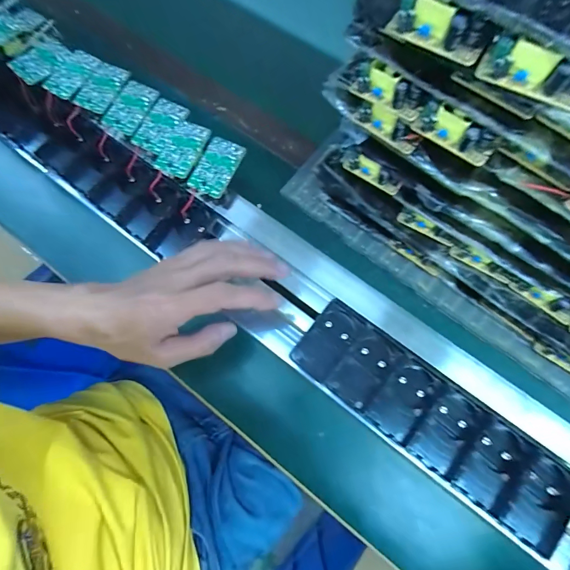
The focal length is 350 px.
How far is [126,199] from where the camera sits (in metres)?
0.384

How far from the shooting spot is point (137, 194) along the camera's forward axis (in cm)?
38.7

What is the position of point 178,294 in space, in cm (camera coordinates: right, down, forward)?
(-8.2, 0.7, 27.3)

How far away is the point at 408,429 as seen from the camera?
31.2cm

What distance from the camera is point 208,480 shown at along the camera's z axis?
0.468m

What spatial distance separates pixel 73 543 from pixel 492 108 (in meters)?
0.510

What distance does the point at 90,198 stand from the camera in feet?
1.240

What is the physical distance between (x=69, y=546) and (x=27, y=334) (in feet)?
0.648

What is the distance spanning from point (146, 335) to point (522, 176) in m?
0.323

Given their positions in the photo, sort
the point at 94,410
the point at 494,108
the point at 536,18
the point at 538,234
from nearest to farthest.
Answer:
the point at 536,18 < the point at 494,108 < the point at 538,234 < the point at 94,410

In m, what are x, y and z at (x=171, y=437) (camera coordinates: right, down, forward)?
(-0.150, 0.201, 0.467)

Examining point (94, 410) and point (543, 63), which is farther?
point (94, 410)

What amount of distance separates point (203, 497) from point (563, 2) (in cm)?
56.8

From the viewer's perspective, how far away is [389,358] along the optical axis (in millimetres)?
335

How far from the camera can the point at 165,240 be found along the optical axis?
1.235 ft

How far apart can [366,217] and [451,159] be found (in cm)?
12.8

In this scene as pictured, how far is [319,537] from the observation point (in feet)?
3.064

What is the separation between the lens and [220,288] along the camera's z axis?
0.267 metres

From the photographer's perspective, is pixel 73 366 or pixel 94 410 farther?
pixel 73 366

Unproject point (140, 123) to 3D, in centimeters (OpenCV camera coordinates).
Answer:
(-15.8, -17.7, 38.8)

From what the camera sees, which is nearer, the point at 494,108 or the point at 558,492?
the point at 494,108

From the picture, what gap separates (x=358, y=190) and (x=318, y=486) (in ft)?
1.092

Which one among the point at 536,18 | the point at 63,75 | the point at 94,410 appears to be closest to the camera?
the point at 536,18
